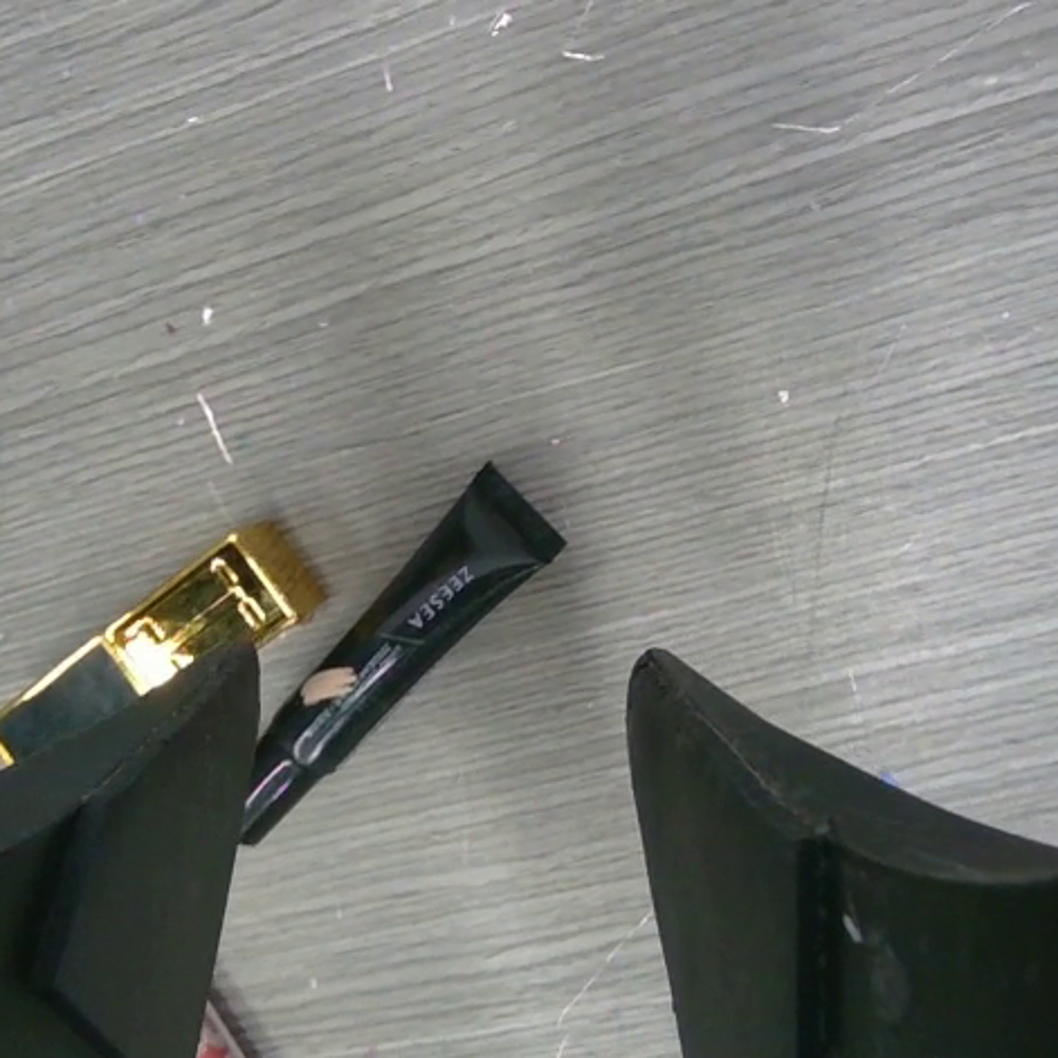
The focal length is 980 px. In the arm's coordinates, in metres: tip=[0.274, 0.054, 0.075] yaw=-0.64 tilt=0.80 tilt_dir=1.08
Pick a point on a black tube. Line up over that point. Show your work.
Black tube: pixel (490, 544)
Going straight down, the gripper lands at: (474, 621)
Error right in the picture ≈ 0.003 m
Error up in the picture ≈ 0.015 m
Picture right, in the arm's axes = (cos(yaw), sin(yaw)) = (cos(-0.64), sin(-0.64)) = (0.802, -0.597)
Picture up, in the arm's axes = (-sin(yaw), cos(yaw)) = (0.597, 0.802)
Move = error right × picture right + error up × picture up = 0.003 × (0.802, -0.597) + 0.015 × (0.597, 0.802) = (0.011, 0.010) m
New position = tip + move = (0.274, 0.054) + (0.011, 0.010) = (0.285, 0.064) m
Length of the move = √(0.011² + 0.010²) = 0.015 m
Lined up to begin with (within 0.02 m)? 0.015 < 0.02, so yes
